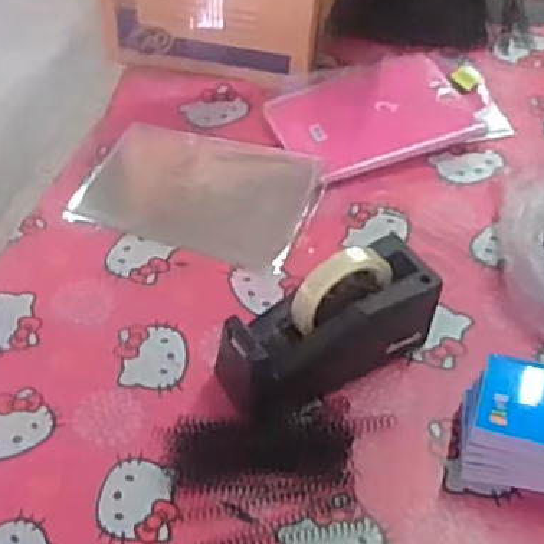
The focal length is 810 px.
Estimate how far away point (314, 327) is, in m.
0.707
